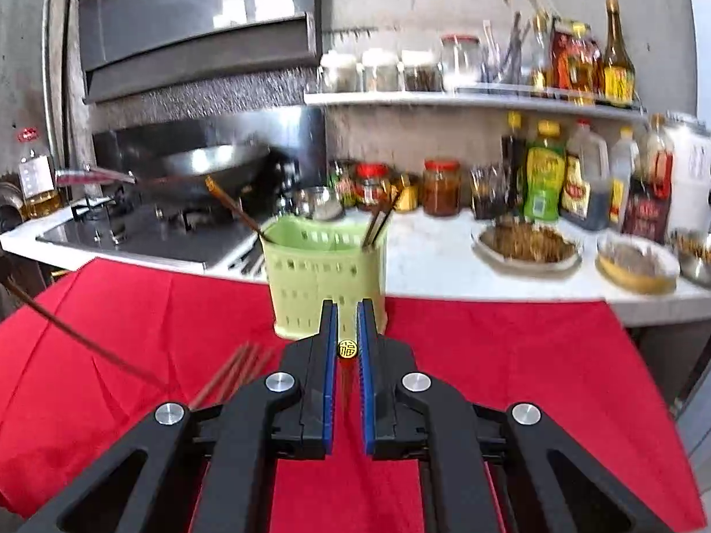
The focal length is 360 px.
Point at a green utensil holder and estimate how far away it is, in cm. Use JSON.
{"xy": [316, 261], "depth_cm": 38.8}
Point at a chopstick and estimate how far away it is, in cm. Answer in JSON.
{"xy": [213, 187], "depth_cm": 33.9}
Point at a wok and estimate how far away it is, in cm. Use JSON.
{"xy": [181, 180], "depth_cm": 65.2}
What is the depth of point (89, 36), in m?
0.877
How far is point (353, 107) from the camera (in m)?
0.869
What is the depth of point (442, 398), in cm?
6.9
